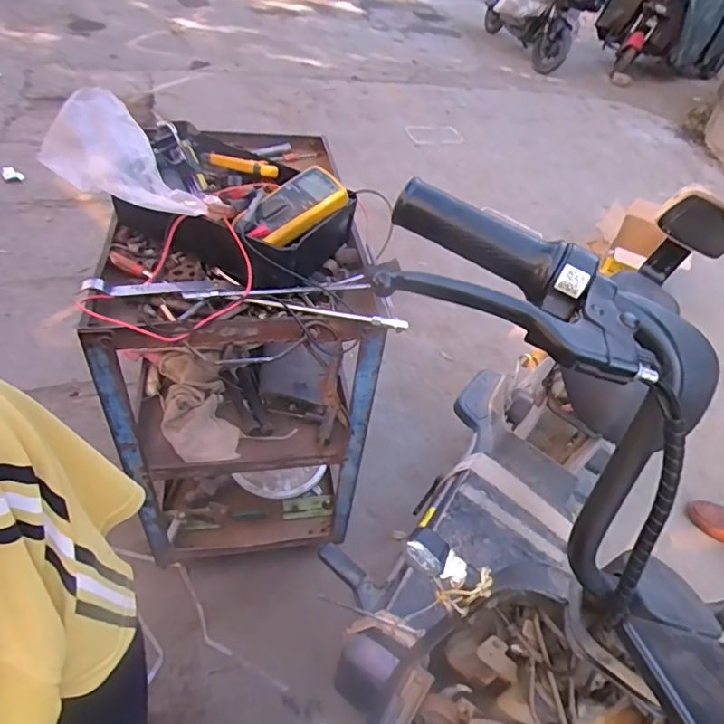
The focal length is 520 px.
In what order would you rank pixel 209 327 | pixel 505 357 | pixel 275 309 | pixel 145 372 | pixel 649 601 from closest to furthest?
pixel 649 601, pixel 209 327, pixel 275 309, pixel 145 372, pixel 505 357

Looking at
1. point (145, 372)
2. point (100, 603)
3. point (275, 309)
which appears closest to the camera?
point (100, 603)

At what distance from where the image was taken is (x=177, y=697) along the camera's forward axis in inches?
38.70

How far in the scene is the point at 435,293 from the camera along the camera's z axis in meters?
0.309

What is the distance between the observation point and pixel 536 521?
0.990m

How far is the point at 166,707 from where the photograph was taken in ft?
3.180

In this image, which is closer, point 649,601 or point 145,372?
point 649,601

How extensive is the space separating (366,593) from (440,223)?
28.38 inches

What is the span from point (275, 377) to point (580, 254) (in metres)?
0.761

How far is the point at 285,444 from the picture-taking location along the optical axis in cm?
90.7

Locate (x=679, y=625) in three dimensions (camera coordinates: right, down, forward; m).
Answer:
(0.239, 0.199, 0.388)

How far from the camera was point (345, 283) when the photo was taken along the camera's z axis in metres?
0.748

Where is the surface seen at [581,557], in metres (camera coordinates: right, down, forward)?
(0.171, 0.152, 0.401)

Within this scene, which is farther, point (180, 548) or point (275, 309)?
point (180, 548)

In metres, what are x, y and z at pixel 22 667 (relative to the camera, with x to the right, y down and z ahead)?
(-0.177, 0.159, 0.268)

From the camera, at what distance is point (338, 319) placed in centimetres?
69.5

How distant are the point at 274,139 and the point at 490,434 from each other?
81.0cm

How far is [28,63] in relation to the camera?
199.7 cm

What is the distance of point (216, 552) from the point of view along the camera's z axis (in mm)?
1066

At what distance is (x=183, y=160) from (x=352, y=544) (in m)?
0.877

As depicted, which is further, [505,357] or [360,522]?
[505,357]

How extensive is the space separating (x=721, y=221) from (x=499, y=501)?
739 mm

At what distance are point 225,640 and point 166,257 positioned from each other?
783mm
